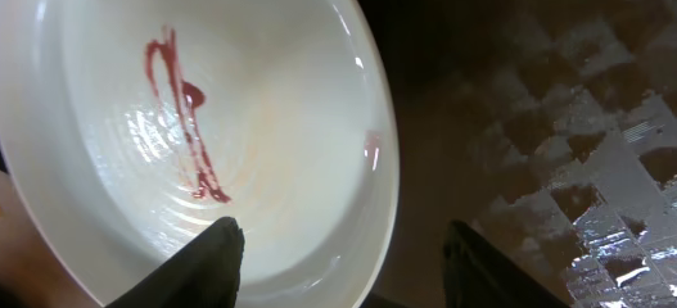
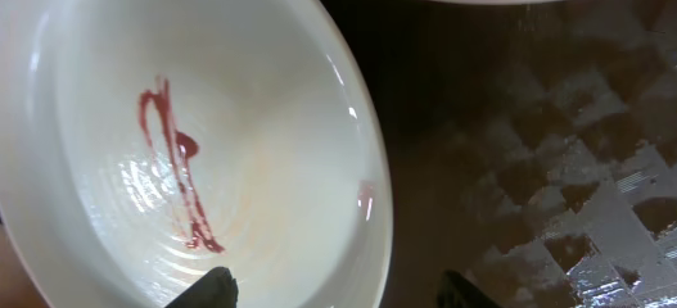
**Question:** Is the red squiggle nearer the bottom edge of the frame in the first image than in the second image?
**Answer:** no

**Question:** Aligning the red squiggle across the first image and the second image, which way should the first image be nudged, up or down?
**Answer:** down

